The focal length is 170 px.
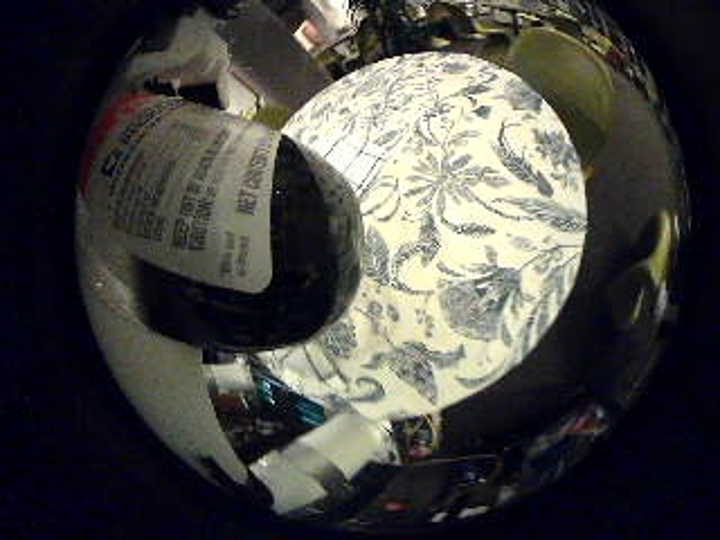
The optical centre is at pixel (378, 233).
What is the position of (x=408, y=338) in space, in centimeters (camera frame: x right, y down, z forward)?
(2.9, 12.9, 17.1)

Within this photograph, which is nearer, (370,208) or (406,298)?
(406,298)

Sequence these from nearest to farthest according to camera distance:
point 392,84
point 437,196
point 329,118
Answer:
point 437,196 → point 392,84 → point 329,118

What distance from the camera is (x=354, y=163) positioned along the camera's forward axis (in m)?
0.31

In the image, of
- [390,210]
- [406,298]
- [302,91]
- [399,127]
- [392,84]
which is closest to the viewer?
[406,298]

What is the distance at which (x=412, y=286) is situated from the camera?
0.19 m

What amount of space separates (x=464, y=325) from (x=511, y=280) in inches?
2.72

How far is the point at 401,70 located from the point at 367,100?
0.15 metres

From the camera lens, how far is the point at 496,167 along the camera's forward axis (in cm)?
19.3

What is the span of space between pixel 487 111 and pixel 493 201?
17.6 cm

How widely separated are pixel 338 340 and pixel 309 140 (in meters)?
0.49

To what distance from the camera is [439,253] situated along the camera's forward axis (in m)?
0.19

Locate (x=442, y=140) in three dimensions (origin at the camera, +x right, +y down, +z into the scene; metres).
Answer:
(0.093, -0.134, 0.242)

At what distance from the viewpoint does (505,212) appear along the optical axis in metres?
0.17

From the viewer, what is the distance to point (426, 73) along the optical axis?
1.088ft

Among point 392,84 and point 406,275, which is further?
point 392,84

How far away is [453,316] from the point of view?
161 millimetres

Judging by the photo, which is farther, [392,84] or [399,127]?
[392,84]

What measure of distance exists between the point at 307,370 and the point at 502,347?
0.28 metres

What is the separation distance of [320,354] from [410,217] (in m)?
0.24

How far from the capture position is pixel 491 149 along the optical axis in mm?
203

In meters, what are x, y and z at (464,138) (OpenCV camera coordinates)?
(0.125, -0.133, 0.227)

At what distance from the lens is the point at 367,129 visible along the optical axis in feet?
1.08
